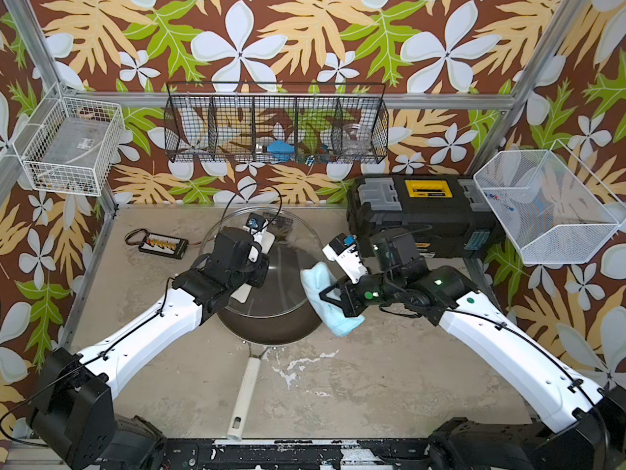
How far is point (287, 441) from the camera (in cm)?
78.7
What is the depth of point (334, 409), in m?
0.83
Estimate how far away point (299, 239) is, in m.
1.13
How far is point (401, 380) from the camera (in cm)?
86.8
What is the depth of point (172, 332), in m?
0.53
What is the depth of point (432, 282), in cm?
53.7
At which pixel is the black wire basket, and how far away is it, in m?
(255, 122), 0.991 m
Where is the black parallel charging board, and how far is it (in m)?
(155, 243), 1.108 m
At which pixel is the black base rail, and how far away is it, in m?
(201, 458), 0.763 m
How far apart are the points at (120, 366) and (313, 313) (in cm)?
43.3
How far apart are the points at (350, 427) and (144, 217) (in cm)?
89.0
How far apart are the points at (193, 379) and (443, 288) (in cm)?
61.0
